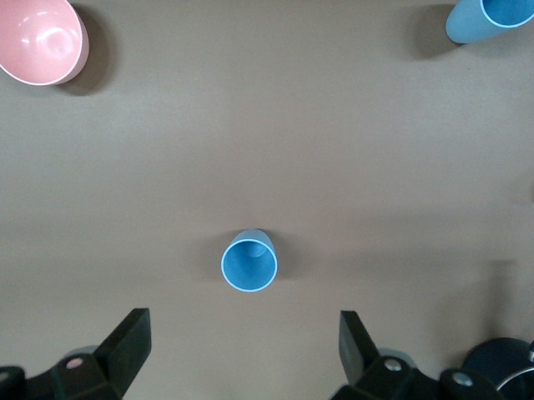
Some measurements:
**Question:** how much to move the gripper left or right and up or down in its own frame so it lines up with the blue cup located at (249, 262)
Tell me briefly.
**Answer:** You'd move 0.019 metres to the left and 0.084 metres down.

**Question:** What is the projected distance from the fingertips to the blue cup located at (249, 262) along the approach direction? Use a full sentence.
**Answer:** The blue cup located at (249, 262) lies ahead of the gripper tips, along the gripper axis, by 0.363 metres.

